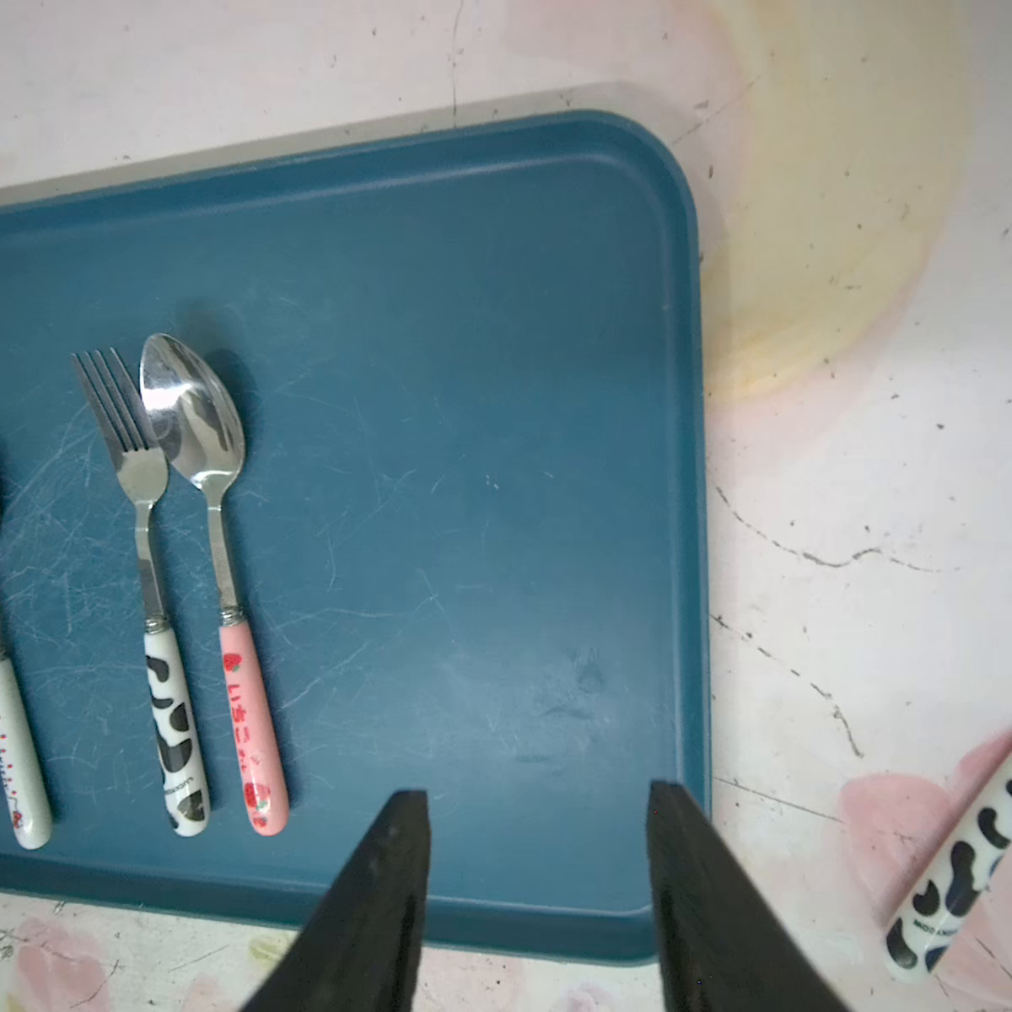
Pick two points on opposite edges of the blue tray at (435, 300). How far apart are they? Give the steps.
Actual size: about 27.9 cm
Edge pixels: (221, 170), (252, 920)
Apparent size = sqrt((252 - 221)^2 + (920 - 170)^2) = 751 px
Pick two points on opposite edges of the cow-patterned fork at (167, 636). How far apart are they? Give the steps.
Actual size: about 18.1 cm
Edge pixels: (108, 353), (206, 824)
Apparent size = sqrt((206 - 108)^2 + (824 - 353)^2) = 481 px
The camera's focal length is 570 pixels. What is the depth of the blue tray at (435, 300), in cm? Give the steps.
Depth = focal length * actual size / apparent size = 570 * 27.9 / 751 = 21.2 cm
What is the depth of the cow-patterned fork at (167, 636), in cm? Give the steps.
Depth = focal length * actual size / apparent size = 570 * 18.1 / 481 = 21.4 cm
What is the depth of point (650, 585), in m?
0.193
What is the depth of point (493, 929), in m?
0.223
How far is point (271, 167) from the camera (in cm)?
19.5
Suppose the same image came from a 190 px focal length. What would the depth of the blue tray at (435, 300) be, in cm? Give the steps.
Depth = focal length * actual size / apparent size = 190 * 27.9 / 751 = 7.1 cm
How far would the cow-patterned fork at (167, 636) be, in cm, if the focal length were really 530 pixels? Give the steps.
Depth = focal length * actual size / apparent size = 530 * 18.1 / 481 = 19.9 cm
